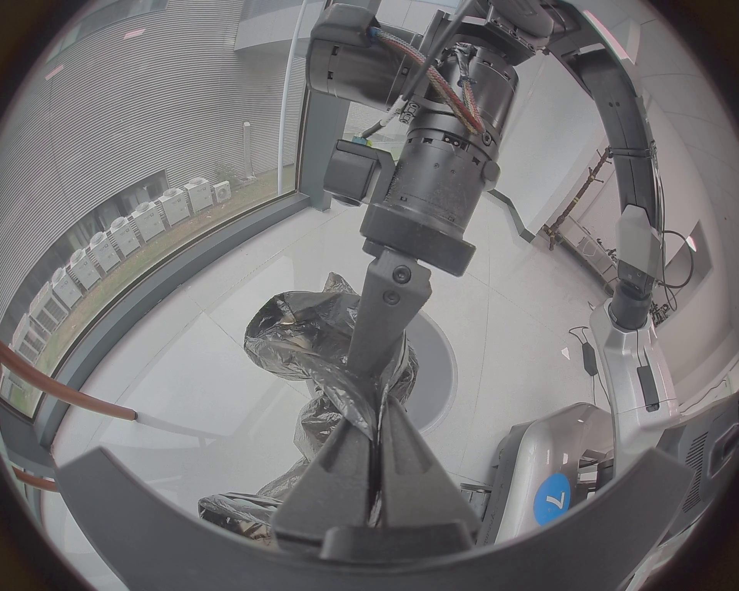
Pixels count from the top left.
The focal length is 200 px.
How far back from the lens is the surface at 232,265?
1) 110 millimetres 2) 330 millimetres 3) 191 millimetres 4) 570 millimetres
4) 570 millimetres

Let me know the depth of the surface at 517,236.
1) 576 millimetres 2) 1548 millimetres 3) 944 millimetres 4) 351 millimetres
2) 1548 millimetres

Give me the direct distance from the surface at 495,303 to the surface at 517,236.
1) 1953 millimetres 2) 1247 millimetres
2) 1247 millimetres

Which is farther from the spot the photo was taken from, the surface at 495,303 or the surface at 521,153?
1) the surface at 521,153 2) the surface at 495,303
1) the surface at 521,153

